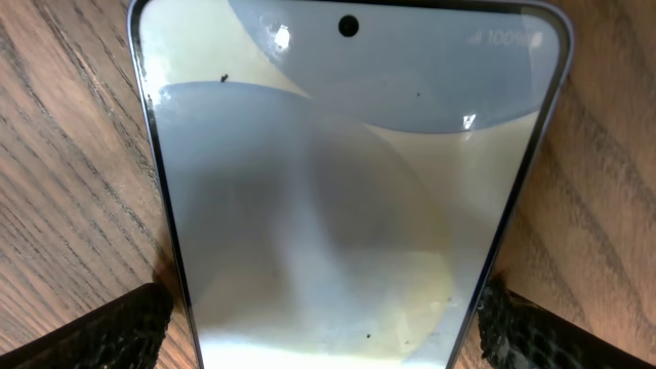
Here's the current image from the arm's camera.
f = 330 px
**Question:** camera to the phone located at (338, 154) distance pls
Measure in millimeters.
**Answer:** 72 millimeters

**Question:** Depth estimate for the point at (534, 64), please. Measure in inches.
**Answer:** 2.5 inches

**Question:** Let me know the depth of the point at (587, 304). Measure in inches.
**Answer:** 3.7 inches

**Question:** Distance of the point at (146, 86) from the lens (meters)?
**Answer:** 0.067 meters

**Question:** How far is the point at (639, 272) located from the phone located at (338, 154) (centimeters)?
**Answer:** 8.9 centimeters

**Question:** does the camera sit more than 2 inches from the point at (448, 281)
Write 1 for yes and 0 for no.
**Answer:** 1

